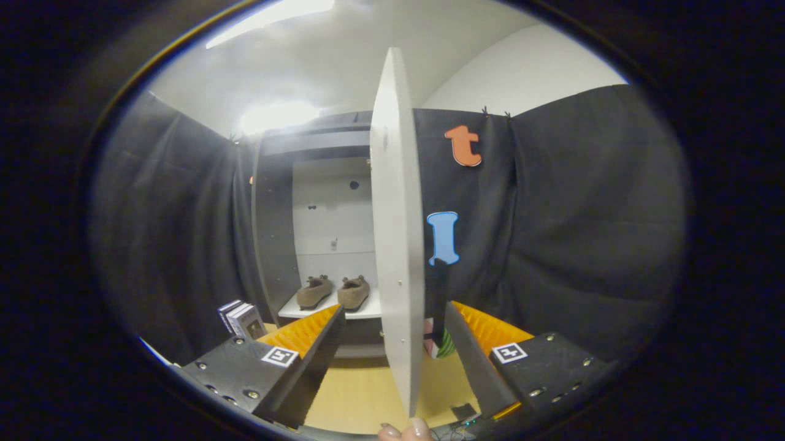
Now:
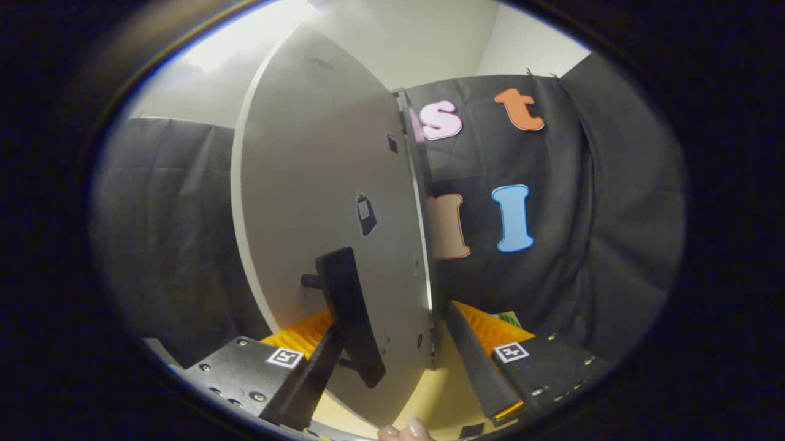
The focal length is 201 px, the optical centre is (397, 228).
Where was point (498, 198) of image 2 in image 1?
[432, 221]
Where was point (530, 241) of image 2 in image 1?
[456, 258]
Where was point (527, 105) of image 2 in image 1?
[471, 142]
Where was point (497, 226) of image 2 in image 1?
[429, 244]
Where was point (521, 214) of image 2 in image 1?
[450, 235]
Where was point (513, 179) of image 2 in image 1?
[446, 207]
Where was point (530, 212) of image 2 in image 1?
[457, 234]
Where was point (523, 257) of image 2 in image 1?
[450, 271]
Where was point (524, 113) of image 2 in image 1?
[467, 150]
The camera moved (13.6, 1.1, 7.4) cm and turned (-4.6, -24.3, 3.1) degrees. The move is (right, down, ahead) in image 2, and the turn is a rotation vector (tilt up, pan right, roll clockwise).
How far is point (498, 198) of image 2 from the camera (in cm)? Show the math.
Same point in image 1: (432, 221)
Lens distortion: too large to triangulate
Estimated depth ≈ 74.3 cm
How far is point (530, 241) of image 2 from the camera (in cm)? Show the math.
Same point in image 1: (456, 258)
Lens distortion: too large to triangulate
Estimated depth ≈ 72.2 cm
